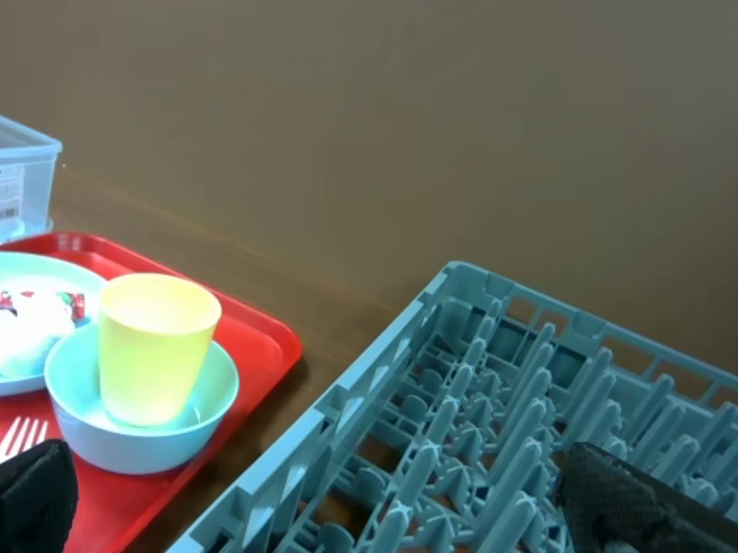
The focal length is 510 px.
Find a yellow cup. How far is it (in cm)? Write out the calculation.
Location: (161, 311)
Edge pixels: (99, 349), (207, 349)
Span in pixels = 207 - 99 = 108 px
Actual span ~ 6.6 cm
Distance from the camera = focal length * actual span / span in pixels = 510 * 6.6 / 108 = 31.2 cm
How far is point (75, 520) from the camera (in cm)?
26.9
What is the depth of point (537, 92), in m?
0.52
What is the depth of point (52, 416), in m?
0.33
